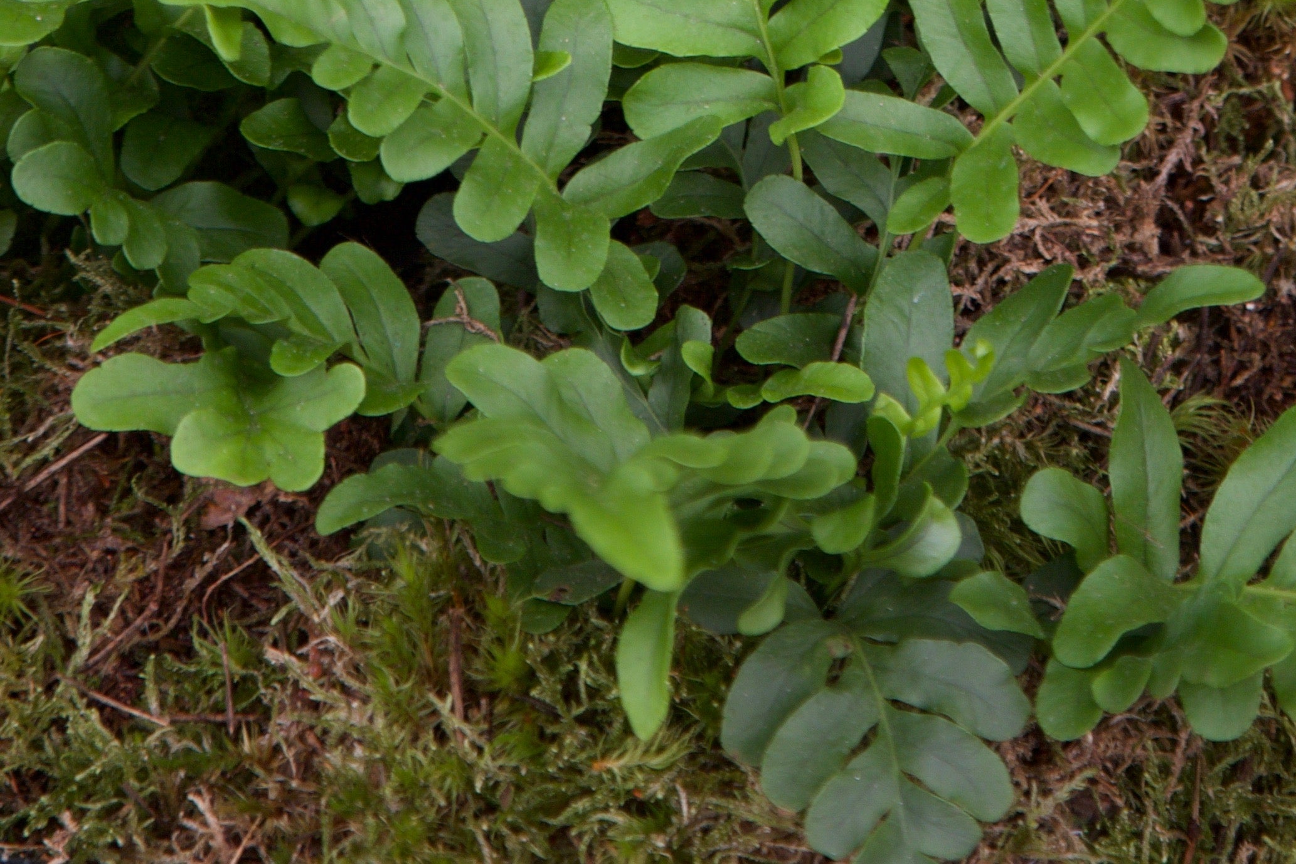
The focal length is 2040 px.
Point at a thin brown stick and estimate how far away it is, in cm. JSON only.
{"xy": [457, 667], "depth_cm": 38.5}
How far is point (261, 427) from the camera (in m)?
0.361
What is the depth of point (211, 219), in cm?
40.8
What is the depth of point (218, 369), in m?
0.369
